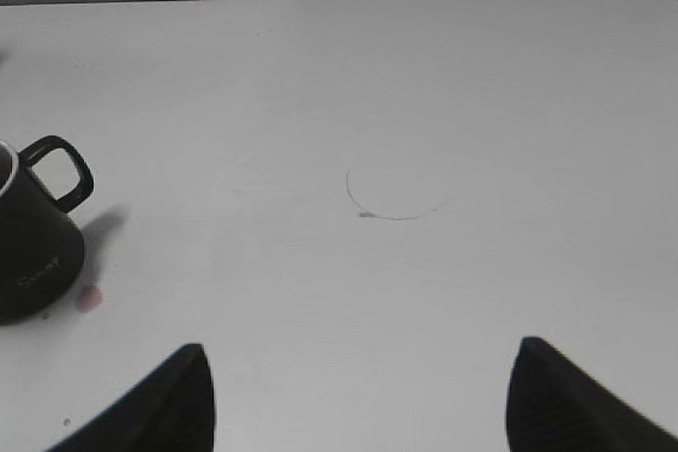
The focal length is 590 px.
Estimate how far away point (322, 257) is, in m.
0.41
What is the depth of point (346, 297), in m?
0.39
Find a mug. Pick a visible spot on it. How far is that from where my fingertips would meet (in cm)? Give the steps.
Where the fingertips would meet: pixel (364, 389), depth ≈ 12.1 cm
Mug: pixel (25, 245), depth ≈ 35.1 cm
Ahead = object depth − fingertip depth = 35.1 − 12.1 = 23.0 cm
Right of the fingertips ≈ -20.2 cm
Down from the fingertips ≈ -3.8 cm
Distance = √(ahead² + right² + down²) = √(23.0² + (-20.2)² + (-3.8)²) = 30.8 cm
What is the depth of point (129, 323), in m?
0.38
